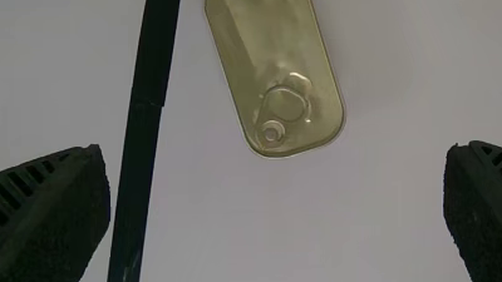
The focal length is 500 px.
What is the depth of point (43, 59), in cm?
28.0
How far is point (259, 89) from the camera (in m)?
0.256
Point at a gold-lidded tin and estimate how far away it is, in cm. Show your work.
Pixel: (259, 10)
Opposite edges: (225, 74), (323, 43)
Size in the image = √((323 - 225)² + (74 - 43)²) = 103 px
Physical size ≈ 5.3 cm
Distance = focal length × physical size / size in the image = 500 × 5.3 / 103 = 25.7 cm
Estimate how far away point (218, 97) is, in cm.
29.8
